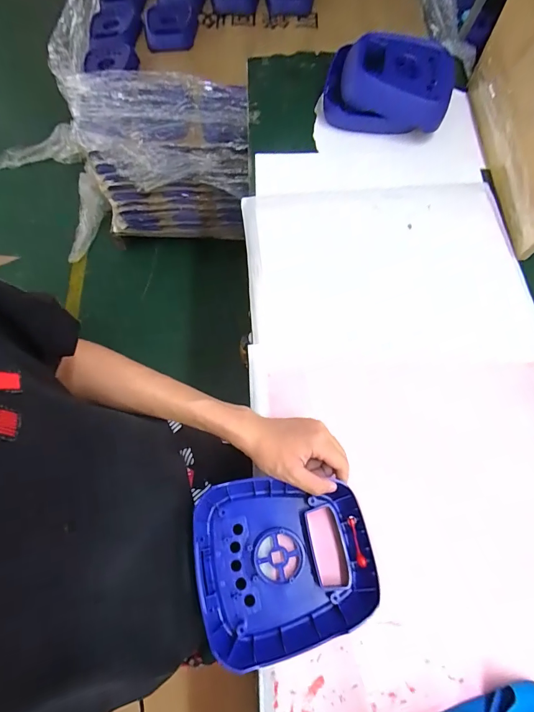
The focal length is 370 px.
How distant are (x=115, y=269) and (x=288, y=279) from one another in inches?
47.58

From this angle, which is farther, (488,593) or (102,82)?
(102,82)

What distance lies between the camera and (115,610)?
0.28 meters

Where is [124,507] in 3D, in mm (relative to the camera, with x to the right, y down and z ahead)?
(-118, 125, 297)

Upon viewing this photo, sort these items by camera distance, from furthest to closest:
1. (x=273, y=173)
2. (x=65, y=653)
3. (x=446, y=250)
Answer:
(x=273, y=173) → (x=446, y=250) → (x=65, y=653)

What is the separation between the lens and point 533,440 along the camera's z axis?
46.5 cm

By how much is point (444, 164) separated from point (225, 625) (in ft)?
2.53

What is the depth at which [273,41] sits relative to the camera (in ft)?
4.63

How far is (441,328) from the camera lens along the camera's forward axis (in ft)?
1.76

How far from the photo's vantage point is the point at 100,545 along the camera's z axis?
27.0cm

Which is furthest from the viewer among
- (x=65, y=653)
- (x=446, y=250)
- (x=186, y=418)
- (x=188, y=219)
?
(x=188, y=219)

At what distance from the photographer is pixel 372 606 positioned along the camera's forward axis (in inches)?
13.96

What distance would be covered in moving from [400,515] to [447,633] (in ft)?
0.40

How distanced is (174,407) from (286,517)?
177 mm

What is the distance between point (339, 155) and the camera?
0.67 meters

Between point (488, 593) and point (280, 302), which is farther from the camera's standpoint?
point (280, 302)

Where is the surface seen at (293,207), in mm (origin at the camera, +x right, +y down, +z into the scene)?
(40, -230, 580)

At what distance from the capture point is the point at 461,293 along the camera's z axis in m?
0.56

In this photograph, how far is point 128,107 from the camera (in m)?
1.06

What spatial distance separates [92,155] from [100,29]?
0.63 meters

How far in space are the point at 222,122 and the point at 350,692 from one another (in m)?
1.22

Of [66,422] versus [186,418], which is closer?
[66,422]

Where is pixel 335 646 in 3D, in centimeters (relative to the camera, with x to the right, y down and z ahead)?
(7.1, 30.4, 37.4)
